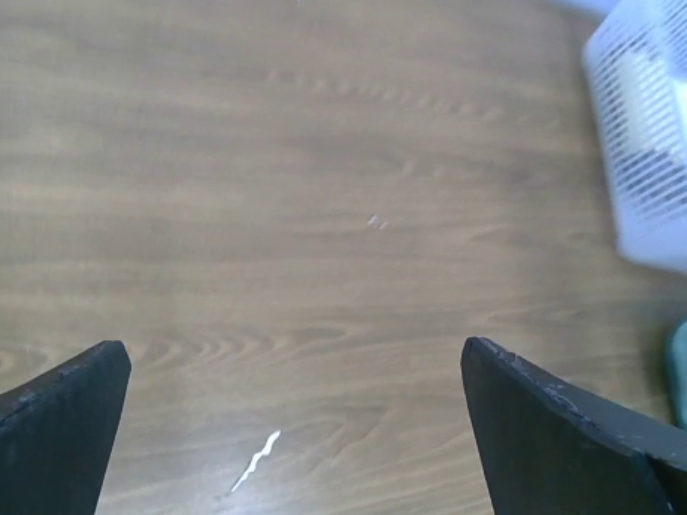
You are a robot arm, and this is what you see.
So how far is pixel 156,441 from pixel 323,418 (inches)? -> They're about 4.5 inches apart.
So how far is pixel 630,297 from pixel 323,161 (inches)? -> They're about 14.5 inches apart.
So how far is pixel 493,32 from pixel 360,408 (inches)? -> They're about 17.3 inches apart.
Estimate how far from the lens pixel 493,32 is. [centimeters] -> Estimated at 64.0 centimeters.
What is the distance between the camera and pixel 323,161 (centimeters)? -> Looks like 46.4 centimeters.
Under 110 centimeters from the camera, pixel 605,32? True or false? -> true
